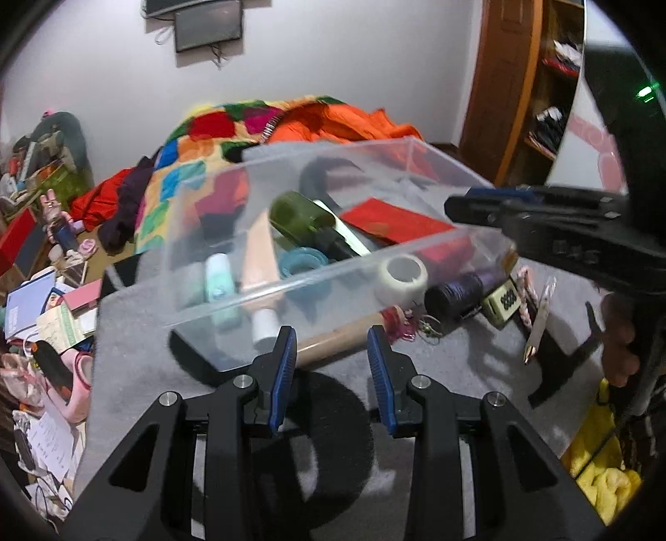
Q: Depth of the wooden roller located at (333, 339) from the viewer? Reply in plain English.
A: Estimated at 0.15 m.
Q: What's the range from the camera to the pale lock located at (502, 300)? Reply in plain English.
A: Approximately 0.17 m.
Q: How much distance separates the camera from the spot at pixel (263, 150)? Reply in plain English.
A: The spot at pixel (263, 150) sits about 0.37 m away.
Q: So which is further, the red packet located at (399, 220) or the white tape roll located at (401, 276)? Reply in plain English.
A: The red packet is deeper.
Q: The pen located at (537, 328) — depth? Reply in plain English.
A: 0.15 m.
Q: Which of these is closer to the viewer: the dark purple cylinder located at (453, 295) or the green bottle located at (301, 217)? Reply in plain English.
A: I'd say the dark purple cylinder.
